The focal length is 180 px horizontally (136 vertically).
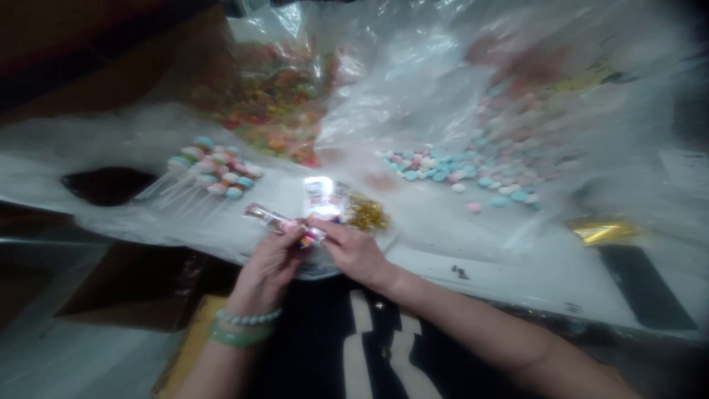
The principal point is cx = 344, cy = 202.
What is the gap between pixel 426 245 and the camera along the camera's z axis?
334 mm

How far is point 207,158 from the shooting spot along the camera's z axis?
0.336 metres

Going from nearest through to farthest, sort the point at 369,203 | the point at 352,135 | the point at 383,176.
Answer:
1. the point at 352,135
2. the point at 369,203
3. the point at 383,176

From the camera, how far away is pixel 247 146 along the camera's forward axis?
0.394 meters

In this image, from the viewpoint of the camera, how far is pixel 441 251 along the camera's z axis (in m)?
0.329

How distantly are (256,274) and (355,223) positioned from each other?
0.638ft

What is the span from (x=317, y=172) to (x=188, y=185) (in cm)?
23.9

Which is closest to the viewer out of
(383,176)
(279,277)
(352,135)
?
(352,135)

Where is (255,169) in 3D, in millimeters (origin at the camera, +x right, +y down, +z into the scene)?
(-193, -94, 384)

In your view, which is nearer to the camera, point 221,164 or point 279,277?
point 279,277

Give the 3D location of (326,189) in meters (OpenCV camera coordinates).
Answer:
(-0.037, -0.034, 0.366)

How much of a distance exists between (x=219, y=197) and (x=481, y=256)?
1.737 feet

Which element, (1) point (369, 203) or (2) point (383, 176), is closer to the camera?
(1) point (369, 203)

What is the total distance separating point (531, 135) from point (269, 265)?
0.580 metres

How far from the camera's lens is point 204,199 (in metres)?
0.340

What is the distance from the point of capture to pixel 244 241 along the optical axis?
0.289 m

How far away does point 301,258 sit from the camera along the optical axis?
29.1 centimetres

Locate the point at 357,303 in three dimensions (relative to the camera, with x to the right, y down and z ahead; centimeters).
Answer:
(2.0, 19.9, 26.0)

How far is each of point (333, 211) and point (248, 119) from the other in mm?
399

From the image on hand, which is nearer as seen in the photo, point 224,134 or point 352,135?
point 352,135

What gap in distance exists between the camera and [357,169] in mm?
381

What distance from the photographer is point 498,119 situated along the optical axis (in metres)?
0.359

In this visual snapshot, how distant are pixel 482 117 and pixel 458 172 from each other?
0.480 feet
